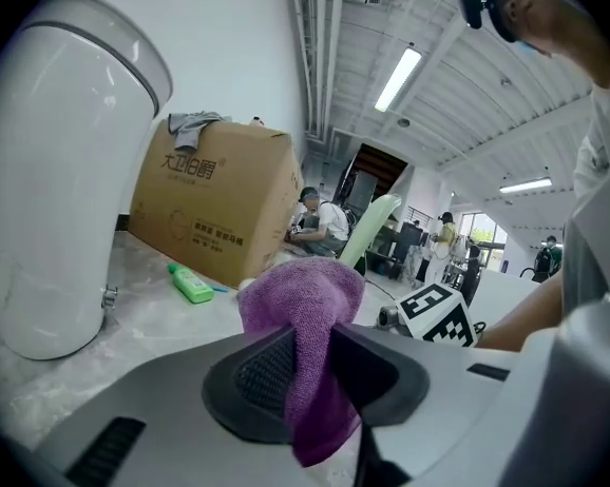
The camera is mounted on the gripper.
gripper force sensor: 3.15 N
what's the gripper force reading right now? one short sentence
The gripper force sensor reads 3.15 N.
How far back from the lens is the cloth at (302, 315), in cm?
9.7
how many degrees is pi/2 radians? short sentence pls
Pi/2 radians is 90 degrees.
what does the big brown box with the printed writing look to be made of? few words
Corrugated cardboard
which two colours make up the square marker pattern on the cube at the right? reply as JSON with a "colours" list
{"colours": ["black", "white"]}
Could you work out the distance between the cloth at (302, 315) and the point at (228, 157), in cm?
67.2
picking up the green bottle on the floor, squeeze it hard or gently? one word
Gently
Of the two, the point at (415, 247) and the point at (206, 148), which one is farther back?
point at (415, 247)
